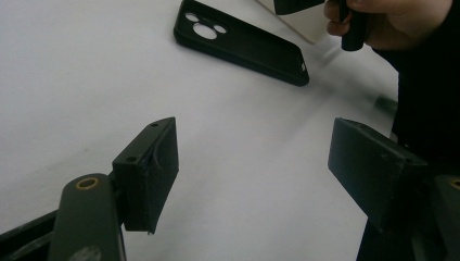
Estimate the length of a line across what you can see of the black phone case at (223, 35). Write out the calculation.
True size: about 16.8 cm
Edge pixels: (177, 19), (304, 63)
Size in the image = sqrt((304 - 177)^2 + (63 - 19)^2) = 134 px
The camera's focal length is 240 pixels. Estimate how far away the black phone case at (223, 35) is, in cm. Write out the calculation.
Depth = focal length * true size / size in the image = 240 * 16.8 / 134 = 30.1 cm
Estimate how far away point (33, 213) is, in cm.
12.1
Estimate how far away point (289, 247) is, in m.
0.165
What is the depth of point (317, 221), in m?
0.186
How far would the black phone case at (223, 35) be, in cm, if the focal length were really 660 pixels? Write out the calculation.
Depth = focal length * true size / size in the image = 660 * 16.8 / 134 = 82.7 cm
